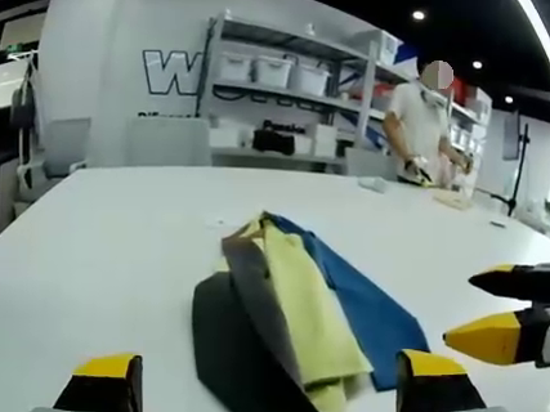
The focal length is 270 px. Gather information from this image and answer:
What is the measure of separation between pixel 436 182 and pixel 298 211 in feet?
4.428

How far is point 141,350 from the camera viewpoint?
8.16 inches

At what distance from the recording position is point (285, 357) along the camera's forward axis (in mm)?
198

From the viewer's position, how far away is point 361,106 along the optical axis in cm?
246.0

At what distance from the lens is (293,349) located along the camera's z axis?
0.212m

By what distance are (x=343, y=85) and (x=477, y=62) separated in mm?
2602

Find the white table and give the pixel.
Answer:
(88, 274)

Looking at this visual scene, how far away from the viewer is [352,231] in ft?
1.949

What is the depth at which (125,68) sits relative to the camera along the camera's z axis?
204.9 cm

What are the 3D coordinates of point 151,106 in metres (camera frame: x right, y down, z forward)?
(-1.152, -0.968, 2.283)

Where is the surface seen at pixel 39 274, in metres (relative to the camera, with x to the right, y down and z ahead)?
(-0.329, 0.084, 0.266)

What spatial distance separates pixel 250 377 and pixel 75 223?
45.7cm

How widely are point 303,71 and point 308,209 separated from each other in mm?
1843

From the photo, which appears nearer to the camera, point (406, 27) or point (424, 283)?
point (424, 283)

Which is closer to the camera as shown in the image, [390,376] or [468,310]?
[390,376]

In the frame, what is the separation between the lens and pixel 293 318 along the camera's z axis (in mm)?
250

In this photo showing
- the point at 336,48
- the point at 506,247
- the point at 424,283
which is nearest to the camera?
the point at 424,283

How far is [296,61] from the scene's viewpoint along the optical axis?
270.7cm
